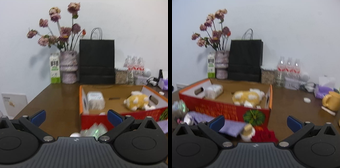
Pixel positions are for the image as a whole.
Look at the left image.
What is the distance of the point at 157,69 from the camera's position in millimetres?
758

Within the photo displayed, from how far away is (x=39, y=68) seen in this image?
2.615 ft

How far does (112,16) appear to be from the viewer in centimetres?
65.4

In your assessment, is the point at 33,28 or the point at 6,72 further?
the point at 6,72

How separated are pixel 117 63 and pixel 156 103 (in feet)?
1.709

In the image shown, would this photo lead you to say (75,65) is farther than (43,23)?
Yes

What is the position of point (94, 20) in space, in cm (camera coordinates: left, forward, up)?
(-9.5, 67.3, 52.7)

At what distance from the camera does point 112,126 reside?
22.3cm

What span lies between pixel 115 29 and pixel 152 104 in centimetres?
64.4

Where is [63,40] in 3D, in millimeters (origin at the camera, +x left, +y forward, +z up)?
(124, 551, 272)

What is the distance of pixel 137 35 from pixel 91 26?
0.418 metres

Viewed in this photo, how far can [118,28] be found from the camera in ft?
2.237

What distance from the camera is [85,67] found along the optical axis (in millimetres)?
675

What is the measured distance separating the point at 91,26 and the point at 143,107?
689 mm

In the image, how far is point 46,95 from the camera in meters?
0.495

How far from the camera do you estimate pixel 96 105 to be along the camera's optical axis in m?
0.356

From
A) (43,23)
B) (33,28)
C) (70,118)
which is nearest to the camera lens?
(70,118)
